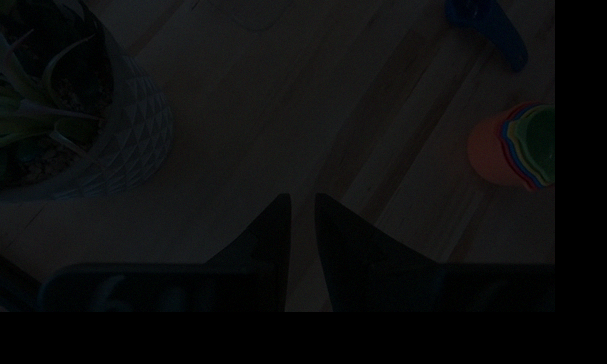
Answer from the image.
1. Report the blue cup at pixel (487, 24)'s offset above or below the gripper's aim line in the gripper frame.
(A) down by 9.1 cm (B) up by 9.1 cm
(B)
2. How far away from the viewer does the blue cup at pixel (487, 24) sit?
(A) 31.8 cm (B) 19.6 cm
(A)
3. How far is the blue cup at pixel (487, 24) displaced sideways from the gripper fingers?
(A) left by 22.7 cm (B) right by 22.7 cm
(B)
